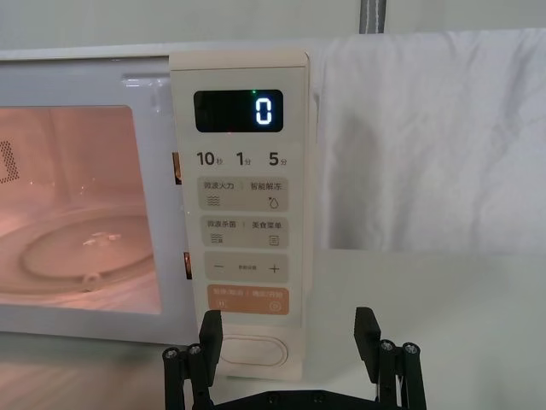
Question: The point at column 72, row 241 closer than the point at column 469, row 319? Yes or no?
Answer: no

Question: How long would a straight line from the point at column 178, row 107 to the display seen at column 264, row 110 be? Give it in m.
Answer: 0.052 meters

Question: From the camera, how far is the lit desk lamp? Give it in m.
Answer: This photo doesn't show any lit desk lamp.

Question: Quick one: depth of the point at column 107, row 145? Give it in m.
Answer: 0.530 meters

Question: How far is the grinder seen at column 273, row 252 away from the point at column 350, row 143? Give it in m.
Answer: No grinder in view, so I can't say.

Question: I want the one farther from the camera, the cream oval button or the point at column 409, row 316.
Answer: the point at column 409, row 316

